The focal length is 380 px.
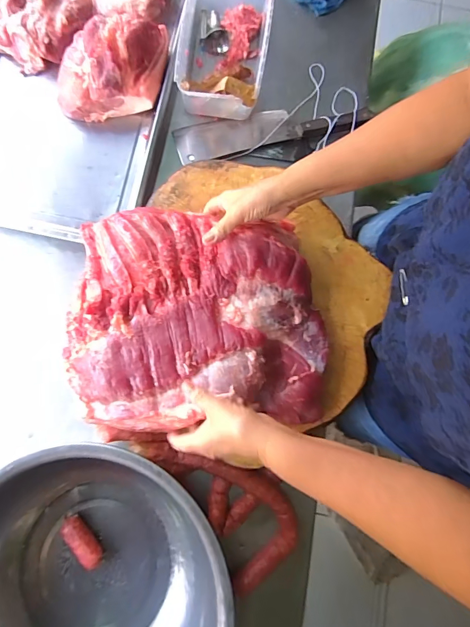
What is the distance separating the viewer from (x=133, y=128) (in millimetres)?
679

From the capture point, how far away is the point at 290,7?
685 millimetres

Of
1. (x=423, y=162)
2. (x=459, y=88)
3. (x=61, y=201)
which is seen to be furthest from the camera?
(x=61, y=201)

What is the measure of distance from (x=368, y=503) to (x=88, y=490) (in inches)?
16.81

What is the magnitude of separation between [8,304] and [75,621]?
0.475 meters

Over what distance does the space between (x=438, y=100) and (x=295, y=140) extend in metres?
0.324

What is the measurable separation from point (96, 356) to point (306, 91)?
0.611m

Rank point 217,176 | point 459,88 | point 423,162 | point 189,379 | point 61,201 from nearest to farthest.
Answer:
point 459,88 → point 423,162 → point 189,379 → point 217,176 → point 61,201

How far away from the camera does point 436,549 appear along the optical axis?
358 mm

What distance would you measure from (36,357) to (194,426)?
307mm

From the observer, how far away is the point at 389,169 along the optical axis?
415mm

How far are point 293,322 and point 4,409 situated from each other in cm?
48.0

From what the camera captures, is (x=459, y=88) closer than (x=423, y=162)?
Yes

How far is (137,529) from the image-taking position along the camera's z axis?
61.7cm

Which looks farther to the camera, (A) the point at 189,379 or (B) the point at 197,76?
(B) the point at 197,76

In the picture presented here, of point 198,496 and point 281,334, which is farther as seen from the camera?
point 198,496

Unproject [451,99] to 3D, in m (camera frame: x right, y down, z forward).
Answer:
(0.210, -0.212, 0.358)

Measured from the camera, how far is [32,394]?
0.618 meters

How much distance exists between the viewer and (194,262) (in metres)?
0.507

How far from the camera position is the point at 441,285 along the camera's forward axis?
0.322 m

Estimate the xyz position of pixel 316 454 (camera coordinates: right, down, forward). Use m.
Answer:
(0.077, 0.130, 0.402)

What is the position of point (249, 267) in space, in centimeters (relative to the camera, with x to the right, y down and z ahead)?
(1.7, -6.6, 49.8)

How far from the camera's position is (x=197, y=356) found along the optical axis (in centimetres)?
49.6
